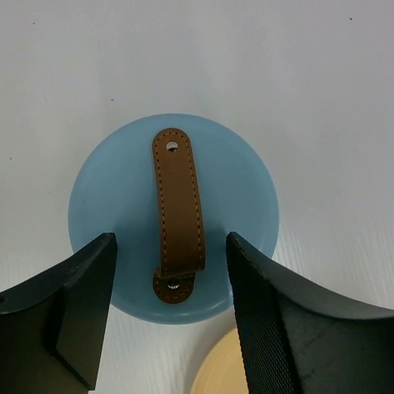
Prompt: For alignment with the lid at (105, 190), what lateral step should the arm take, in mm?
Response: 31 mm left, roughly.

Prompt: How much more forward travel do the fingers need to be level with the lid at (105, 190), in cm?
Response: The lid at (105, 190): 2.4 cm.

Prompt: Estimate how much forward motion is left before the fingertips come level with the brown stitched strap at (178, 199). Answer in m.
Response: 0.012 m ahead.

